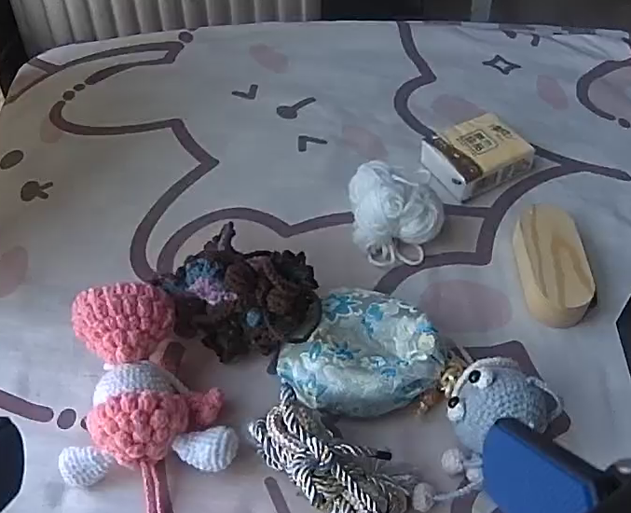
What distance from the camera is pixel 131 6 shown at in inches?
27.42

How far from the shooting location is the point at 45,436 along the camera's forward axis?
0.397 metres

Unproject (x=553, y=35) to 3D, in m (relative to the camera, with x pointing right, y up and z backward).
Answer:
(0.249, 0.226, -0.667)

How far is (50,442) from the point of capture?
39.4 cm

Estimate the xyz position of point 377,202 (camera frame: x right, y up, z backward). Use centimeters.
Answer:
(4.1, 3.5, -46.1)

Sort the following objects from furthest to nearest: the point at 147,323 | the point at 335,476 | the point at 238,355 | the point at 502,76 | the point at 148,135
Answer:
the point at 502,76 > the point at 148,135 > the point at 238,355 > the point at 147,323 > the point at 335,476

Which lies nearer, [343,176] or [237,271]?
[237,271]

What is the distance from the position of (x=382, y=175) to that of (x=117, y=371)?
21.9cm

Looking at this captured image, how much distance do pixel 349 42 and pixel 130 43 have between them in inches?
8.59

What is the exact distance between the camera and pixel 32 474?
0.380 m

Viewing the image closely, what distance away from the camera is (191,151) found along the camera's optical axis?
56.0 centimetres

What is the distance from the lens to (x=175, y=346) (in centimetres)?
43.9

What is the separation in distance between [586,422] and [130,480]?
27.7 centimetres

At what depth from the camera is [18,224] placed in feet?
1.696

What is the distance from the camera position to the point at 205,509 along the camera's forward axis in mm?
368

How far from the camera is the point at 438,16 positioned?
1037mm

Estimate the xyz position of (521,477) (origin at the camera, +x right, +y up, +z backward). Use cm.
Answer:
(3.8, -4.0, -12.0)

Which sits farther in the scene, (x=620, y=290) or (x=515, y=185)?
(x=515, y=185)

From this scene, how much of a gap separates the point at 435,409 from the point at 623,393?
127mm

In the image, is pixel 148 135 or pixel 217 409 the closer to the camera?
pixel 217 409

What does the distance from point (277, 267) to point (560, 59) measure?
0.410 m

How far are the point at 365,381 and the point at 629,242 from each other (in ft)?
0.820

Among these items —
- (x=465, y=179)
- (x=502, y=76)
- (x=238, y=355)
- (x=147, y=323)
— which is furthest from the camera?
(x=502, y=76)
